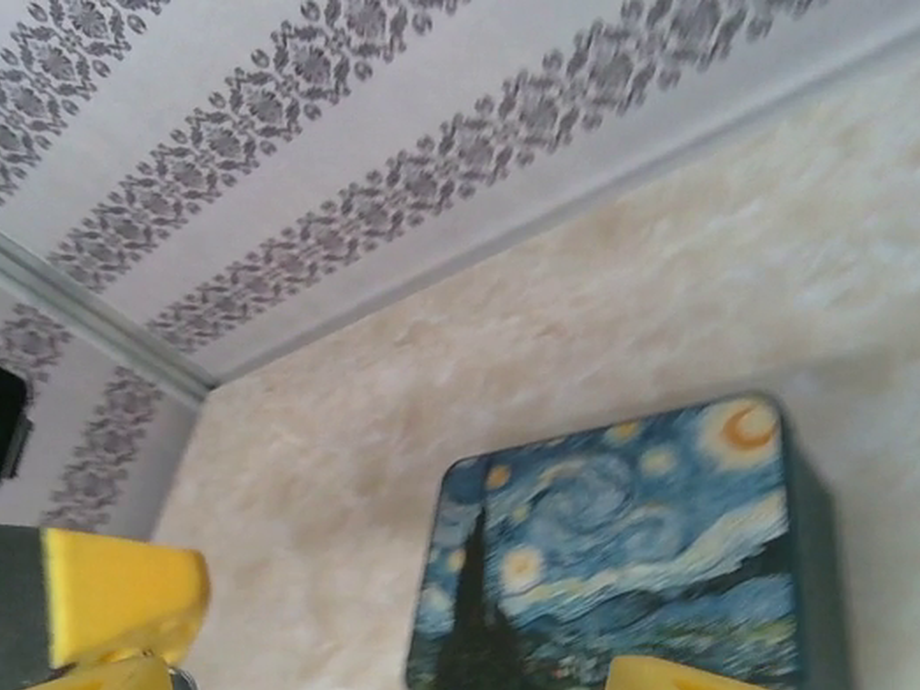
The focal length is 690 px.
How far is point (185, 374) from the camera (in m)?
0.914
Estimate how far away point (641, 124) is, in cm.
51.6
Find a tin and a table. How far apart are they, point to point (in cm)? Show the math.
Tin: pixel (614, 548), depth ≈ 28.6 cm
Table: pixel (350, 440), depth ≈ 60.5 cm
Difference in the image plane ≈ 13.1 cm
Depth difference = 60.5 − 28.6 = 31.9 cm
Distance = √(difference in the image plane² + depth difference²) = √(13.1² + 31.9²) = 34.5 cm
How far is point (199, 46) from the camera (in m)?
0.539
